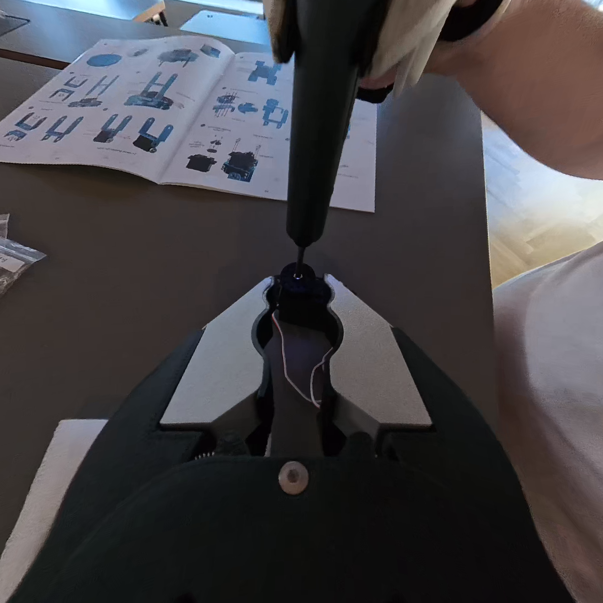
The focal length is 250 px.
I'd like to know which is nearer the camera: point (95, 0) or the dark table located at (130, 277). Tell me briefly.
The dark table located at (130, 277).
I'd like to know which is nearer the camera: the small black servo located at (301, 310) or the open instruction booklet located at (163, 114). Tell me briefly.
The small black servo.
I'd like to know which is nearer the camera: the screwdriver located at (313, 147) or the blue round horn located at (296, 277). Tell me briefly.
The screwdriver.
